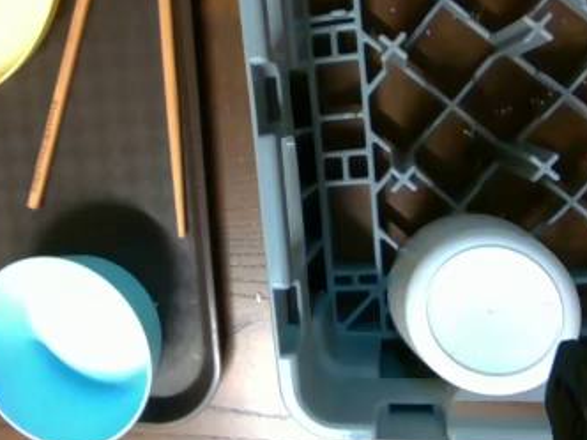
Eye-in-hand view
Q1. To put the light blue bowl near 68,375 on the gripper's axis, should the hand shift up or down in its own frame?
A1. down

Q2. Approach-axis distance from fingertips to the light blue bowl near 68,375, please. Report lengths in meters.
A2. 0.217 m

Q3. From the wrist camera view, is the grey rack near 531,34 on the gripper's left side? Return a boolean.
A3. false

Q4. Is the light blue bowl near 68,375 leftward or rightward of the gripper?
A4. left

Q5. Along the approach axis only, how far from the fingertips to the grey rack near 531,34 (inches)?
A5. 6.0 in

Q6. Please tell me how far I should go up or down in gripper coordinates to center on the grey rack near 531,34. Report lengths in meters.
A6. up 0.032 m

